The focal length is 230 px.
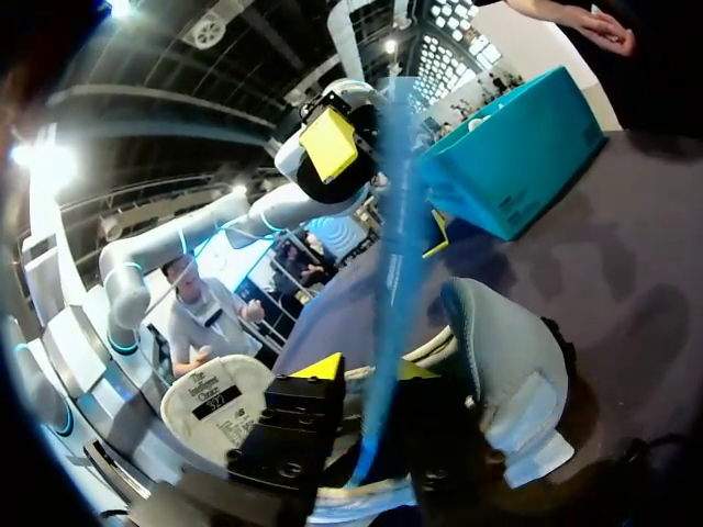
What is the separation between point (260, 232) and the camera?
54.9 centimetres

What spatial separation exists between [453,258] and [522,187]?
0.512 feet

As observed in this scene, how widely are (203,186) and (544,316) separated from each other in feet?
24.452

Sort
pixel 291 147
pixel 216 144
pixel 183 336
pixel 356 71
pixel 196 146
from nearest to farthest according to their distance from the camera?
pixel 291 147
pixel 183 336
pixel 196 146
pixel 216 144
pixel 356 71

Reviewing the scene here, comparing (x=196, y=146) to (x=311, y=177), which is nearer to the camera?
(x=311, y=177)

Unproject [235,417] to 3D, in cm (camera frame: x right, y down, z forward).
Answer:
(-7.9, 8.9, 10.1)

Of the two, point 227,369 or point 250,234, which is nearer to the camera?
point 227,369

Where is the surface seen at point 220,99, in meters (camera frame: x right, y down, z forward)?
(-3.324, -3.868, 3.354)

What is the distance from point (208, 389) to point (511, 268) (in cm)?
29.0

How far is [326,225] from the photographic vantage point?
3267 mm

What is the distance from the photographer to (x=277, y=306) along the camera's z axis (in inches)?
126.37

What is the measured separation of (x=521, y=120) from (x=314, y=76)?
6.963 metres

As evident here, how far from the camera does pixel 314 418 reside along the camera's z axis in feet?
0.220

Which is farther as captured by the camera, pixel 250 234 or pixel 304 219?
pixel 250 234

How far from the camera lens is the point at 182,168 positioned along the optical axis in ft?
13.079

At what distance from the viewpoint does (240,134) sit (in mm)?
4707

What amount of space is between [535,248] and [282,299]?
363.4cm

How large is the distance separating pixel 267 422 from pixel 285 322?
3.307 meters

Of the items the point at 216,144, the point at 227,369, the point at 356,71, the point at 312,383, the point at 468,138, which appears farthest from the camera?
the point at 356,71

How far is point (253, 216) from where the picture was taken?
0.523 m

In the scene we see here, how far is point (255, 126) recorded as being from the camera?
504.5cm

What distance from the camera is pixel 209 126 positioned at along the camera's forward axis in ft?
12.175

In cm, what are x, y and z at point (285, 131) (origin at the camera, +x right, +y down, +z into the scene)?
(-245.1, -415.5, 572.0)
